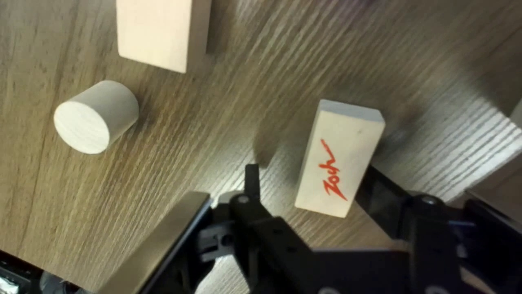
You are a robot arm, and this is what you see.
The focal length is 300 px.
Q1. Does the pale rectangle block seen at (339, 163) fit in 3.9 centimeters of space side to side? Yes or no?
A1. Yes.

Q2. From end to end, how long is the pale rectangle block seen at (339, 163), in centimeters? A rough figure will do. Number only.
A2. 6

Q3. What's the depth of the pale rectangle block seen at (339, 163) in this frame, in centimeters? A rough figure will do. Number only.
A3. 14

